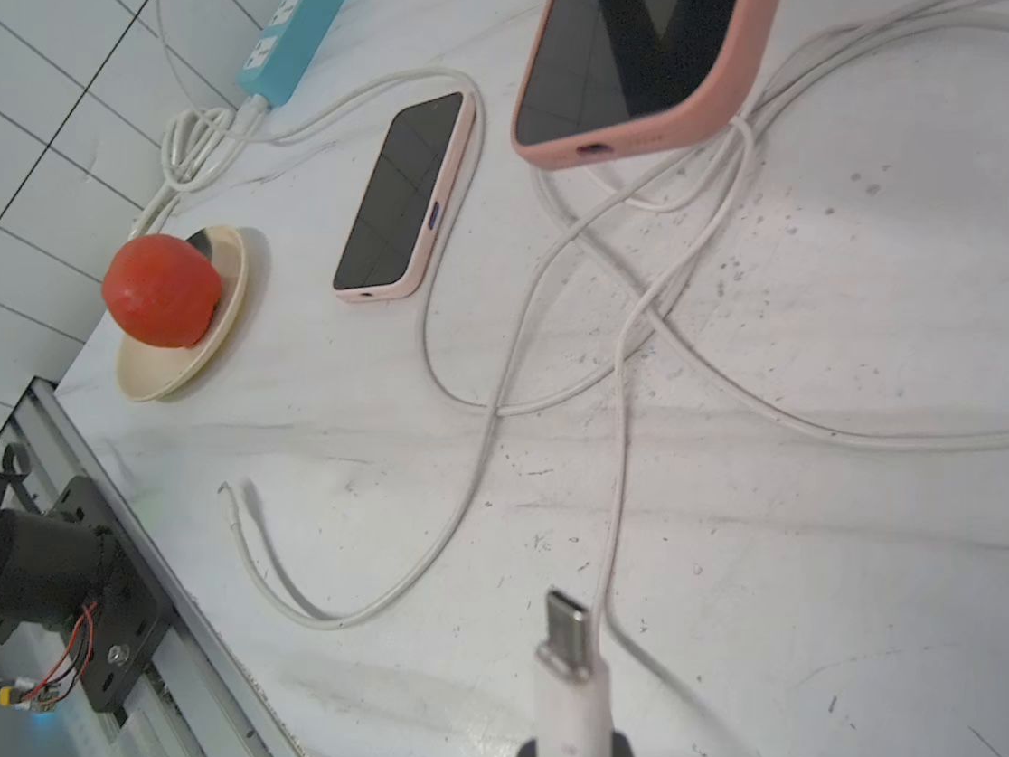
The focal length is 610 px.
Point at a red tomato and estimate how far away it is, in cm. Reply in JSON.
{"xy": [159, 283], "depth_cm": 44.2}
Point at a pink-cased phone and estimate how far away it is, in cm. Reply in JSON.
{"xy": [683, 125], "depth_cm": 13.7}
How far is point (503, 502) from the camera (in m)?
0.292
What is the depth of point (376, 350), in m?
0.375
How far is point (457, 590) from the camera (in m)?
0.286
